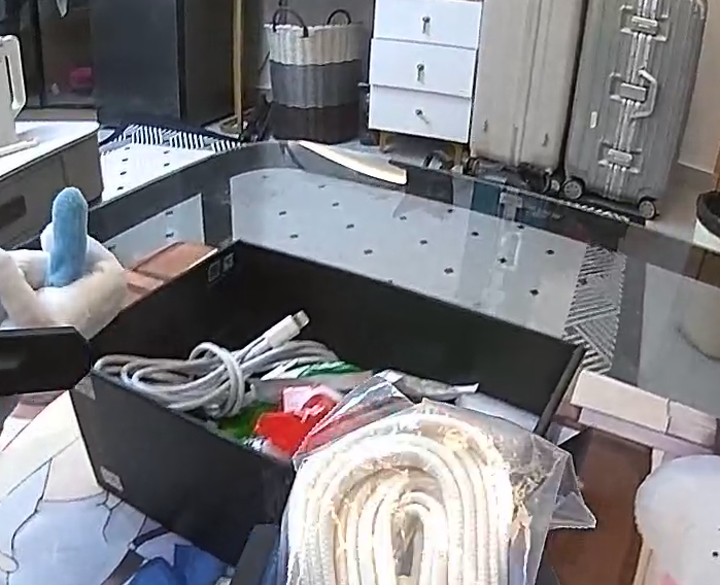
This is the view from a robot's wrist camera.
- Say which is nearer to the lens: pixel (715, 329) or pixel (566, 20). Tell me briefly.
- Measured from the camera, the closer of pixel (715, 329) and pixel (566, 20) is pixel (715, 329).
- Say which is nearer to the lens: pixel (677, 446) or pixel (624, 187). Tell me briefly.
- Measured from the camera, the closer of pixel (677, 446) and pixel (624, 187) is pixel (677, 446).
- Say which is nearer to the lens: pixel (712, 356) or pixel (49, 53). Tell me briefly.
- Measured from the camera, the closer of pixel (712, 356) and pixel (49, 53) is pixel (712, 356).
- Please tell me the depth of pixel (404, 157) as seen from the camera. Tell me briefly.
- The z-distance from the camera to pixel (404, 157) is 6.9 ft.
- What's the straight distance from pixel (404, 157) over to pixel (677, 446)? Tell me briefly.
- The 3D distance between pixel (404, 157) and pixel (677, 446) comes to 6.2 ft.
